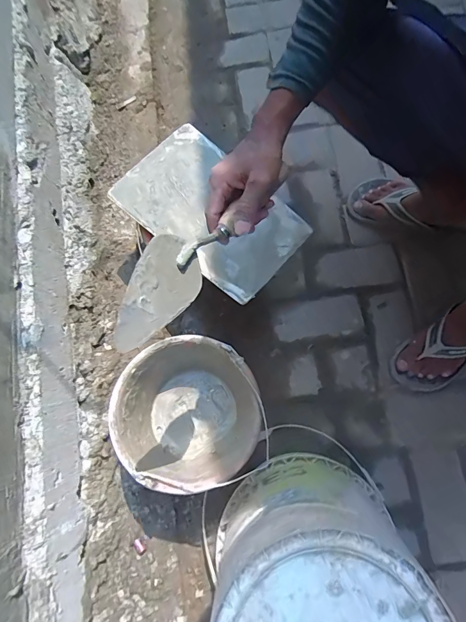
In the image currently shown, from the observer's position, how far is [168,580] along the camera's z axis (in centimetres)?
70.7

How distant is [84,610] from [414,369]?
0.718 m

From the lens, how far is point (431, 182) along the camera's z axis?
0.638m

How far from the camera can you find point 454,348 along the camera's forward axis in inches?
27.75

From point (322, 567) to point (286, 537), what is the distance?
4.6cm

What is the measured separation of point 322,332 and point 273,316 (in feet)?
0.363

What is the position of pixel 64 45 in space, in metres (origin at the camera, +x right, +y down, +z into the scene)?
(-0.406, -0.643, 0.869)

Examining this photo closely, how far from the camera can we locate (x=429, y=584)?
388 millimetres

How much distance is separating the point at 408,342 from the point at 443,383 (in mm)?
102

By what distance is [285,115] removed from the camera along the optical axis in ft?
1.357

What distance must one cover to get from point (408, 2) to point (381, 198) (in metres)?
0.388

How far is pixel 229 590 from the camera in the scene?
16.06 inches

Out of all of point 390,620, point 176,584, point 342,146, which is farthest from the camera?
point 342,146

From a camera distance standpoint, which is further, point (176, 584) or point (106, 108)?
point (106, 108)

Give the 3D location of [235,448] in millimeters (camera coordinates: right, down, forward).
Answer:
(5, 228, 636)

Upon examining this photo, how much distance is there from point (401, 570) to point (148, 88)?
1.063 m

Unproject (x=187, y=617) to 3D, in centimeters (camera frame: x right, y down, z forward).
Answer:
(-7.9, 54.1, 69.3)

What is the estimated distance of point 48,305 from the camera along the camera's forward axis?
671mm

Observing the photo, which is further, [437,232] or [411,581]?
[437,232]

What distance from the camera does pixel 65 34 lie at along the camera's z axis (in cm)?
88.8

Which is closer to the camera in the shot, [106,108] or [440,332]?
[440,332]

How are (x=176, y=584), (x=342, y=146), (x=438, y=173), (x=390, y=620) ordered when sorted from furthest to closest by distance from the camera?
(x=342, y=146) > (x=176, y=584) > (x=438, y=173) > (x=390, y=620)

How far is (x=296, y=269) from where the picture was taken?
810 mm
